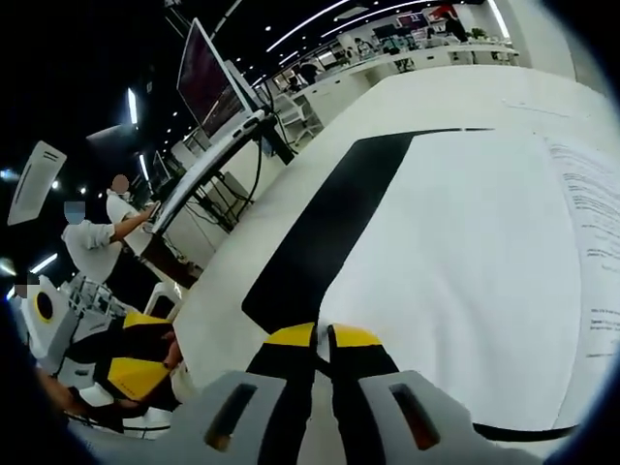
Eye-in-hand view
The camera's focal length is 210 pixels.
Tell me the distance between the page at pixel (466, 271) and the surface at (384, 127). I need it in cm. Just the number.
30.6
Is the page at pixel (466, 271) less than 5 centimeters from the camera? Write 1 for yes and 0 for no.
0
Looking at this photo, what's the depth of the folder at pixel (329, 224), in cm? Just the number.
22.1
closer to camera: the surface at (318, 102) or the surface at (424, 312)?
surface at (424, 312)
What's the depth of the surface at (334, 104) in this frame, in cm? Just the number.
211.3
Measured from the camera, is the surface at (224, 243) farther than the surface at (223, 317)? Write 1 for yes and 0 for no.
1
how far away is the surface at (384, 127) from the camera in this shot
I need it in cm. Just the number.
31.8
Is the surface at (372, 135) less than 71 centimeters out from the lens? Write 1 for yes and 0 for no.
1
